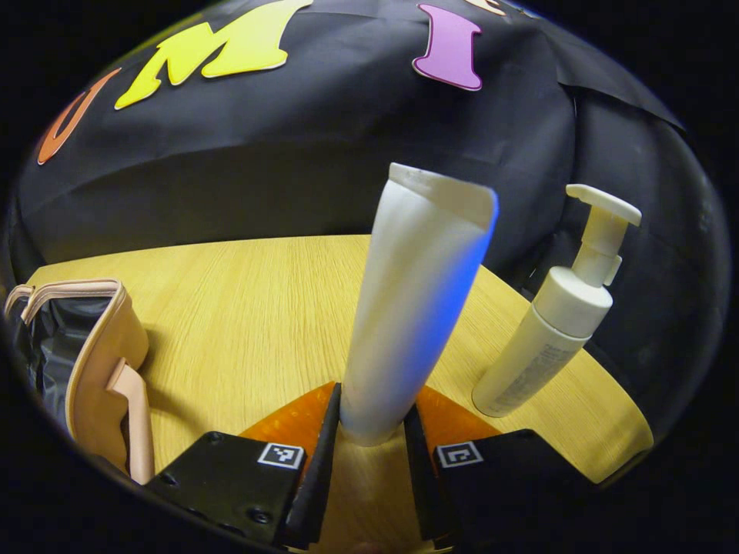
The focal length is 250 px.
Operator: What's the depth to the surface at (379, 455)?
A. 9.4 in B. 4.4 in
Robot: B.
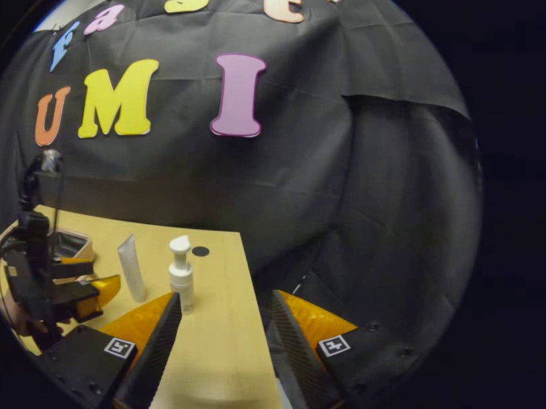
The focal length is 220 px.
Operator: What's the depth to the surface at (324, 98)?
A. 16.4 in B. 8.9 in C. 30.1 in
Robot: C.
